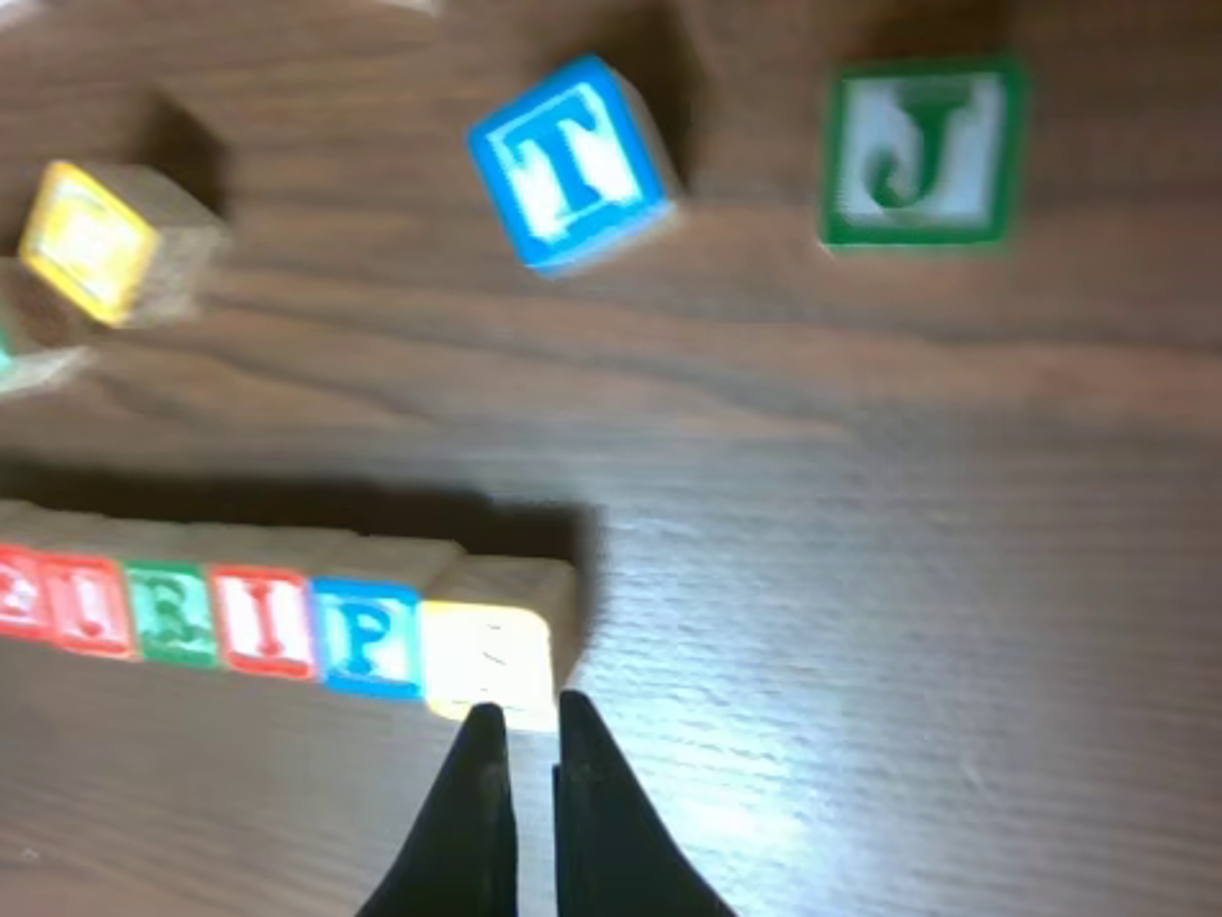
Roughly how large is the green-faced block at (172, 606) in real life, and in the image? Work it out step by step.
True size ≈ 2.9 cm
Edges: (164, 562), (182, 663)
Size in the image = √((182 − 164)² + (663 − 562)²) = 103 px
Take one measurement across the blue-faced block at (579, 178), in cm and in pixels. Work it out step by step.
True size ≈ 3.4 cm
Edges: (533, 90), (617, 249)
Size in the image = √((617 − 533)² + (249 − 90)²) = 180 px
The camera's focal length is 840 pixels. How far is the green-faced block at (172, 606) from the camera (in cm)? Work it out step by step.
Depth = focal length × true size / size in the image = 840 × 2.9 / 103 = 23.7 cm
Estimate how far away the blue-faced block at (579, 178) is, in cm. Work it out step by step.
Depth = focal length × true size / size in the image = 840 × 3.4 / 180 = 15.9 cm
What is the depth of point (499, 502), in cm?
21.5
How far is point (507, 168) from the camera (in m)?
0.16
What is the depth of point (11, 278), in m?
0.23
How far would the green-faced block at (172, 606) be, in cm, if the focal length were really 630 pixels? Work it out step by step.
Depth = focal length × true size / size in the image = 630 × 2.9 / 103 = 17.7 cm
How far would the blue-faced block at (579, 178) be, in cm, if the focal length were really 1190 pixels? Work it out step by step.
Depth = focal length × true size / size in the image = 1190 × 3.4 / 180 = 22.5 cm
